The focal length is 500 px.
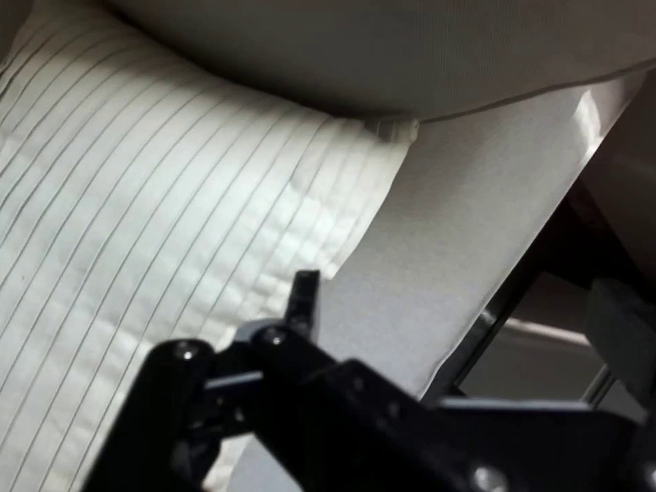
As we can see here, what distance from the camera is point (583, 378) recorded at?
1210mm

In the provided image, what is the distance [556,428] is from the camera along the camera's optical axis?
0.089 m

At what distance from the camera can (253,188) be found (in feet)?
0.924

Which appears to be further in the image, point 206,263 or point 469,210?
point 469,210

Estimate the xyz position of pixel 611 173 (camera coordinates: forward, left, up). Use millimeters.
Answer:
(813, -471, 121)

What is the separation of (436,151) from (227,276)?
0.732 feet

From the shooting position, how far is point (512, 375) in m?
1.302

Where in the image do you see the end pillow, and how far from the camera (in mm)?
(114, 239), 273 mm

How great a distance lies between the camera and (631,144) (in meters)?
0.717

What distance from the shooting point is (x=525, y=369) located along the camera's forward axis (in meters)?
1.292

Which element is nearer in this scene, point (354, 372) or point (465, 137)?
point (354, 372)

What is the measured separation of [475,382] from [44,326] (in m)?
1.254

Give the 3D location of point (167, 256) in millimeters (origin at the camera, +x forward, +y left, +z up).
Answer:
(270, 85, -6)

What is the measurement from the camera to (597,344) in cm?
15.0

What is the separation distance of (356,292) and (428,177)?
0.379 ft

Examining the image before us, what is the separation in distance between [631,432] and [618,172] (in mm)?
841

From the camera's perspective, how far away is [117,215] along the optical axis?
27.3cm

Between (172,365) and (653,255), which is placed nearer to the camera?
(172,365)
